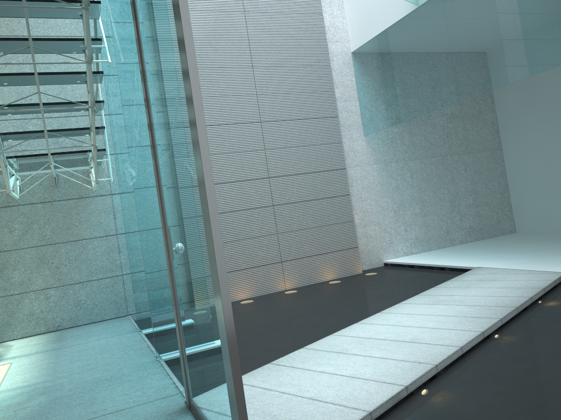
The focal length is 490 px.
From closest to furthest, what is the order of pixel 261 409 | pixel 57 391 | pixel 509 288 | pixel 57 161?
pixel 261 409, pixel 57 391, pixel 509 288, pixel 57 161

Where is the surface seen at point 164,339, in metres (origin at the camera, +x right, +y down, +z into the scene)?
(-0.63, 0.80, 2.65)

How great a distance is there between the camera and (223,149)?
5154 millimetres

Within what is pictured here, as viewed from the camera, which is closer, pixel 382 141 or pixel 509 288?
pixel 509 288

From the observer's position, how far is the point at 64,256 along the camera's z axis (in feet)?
15.2

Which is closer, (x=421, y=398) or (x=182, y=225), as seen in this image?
(x=182, y=225)

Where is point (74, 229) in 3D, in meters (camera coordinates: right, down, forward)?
(-1.98, 0.35, 4.67)

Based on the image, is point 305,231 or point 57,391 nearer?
point 57,391

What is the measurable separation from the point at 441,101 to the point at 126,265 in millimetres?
3346

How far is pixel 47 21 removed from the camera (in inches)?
187

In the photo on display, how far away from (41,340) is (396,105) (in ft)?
13.9

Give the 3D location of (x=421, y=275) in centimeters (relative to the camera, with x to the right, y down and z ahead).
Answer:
(144, 84, 496)

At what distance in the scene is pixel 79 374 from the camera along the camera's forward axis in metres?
2.96

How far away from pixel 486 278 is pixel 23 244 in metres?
4.12

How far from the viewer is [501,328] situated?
9.22ft

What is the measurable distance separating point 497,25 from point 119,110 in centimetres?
314

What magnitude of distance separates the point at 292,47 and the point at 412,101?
4.91 feet

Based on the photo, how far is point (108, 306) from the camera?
4.72m

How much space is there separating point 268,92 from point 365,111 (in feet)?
4.34

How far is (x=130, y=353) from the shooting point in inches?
130

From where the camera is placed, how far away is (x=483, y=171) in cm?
680

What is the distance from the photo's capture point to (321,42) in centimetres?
574

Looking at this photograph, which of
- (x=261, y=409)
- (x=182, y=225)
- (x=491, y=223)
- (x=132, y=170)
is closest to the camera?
(x=182, y=225)
